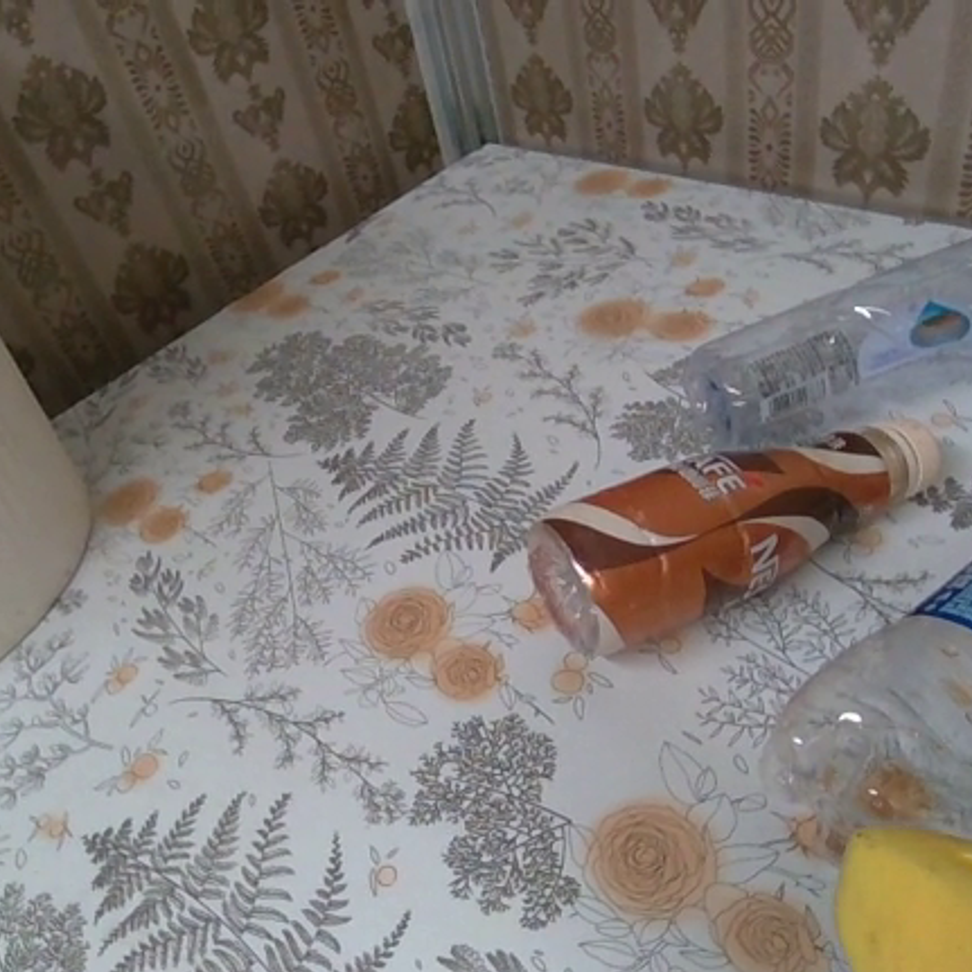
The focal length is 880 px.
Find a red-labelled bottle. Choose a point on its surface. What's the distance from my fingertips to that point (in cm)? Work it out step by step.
Where the fingertips would meet: at (401, 876), depth ≈ 9.3 cm
Red-labelled bottle: at (650, 553), depth ≈ 30.9 cm
Ahead = object depth − fingertip depth = 30.9 − 9.3 = 21.6 cm
Right of the fingertips ≈ 9.0 cm
Down from the fingertips ≈ -3.1 cm
Distance = √(ahead² + right² + down²) = √(21.6² + 9.0² + (-3.1)²) = 23.6 cm
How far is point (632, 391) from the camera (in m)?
0.461
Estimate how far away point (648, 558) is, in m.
0.308
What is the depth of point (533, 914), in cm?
28.9
